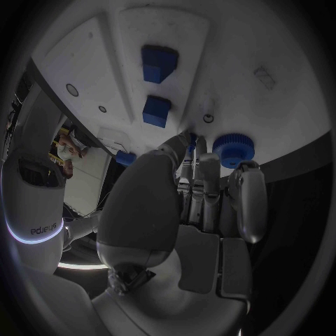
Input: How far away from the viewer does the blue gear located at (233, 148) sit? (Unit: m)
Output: 0.106
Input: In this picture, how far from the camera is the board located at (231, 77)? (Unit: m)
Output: 0.051
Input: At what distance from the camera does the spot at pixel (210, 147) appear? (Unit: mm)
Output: 144
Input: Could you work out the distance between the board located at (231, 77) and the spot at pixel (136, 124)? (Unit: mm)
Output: 135
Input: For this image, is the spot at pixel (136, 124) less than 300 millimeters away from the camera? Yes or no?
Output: Yes
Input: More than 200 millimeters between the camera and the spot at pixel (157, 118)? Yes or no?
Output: No
